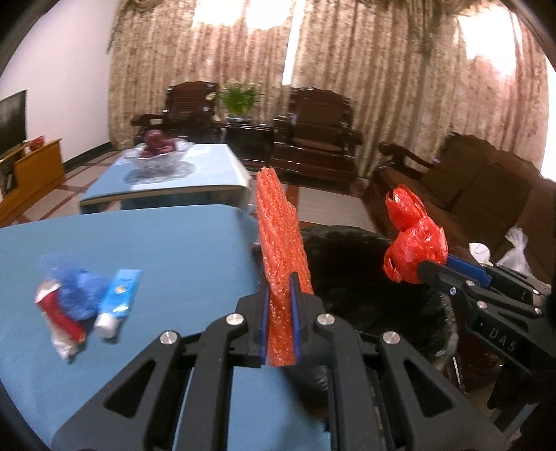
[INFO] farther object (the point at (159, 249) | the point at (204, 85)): The point at (204, 85)
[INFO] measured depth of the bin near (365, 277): 17.0 in
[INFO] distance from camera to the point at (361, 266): 16.9 in
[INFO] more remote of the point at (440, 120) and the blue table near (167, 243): The point at (440, 120)
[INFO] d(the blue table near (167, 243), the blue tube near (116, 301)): 6.1 in
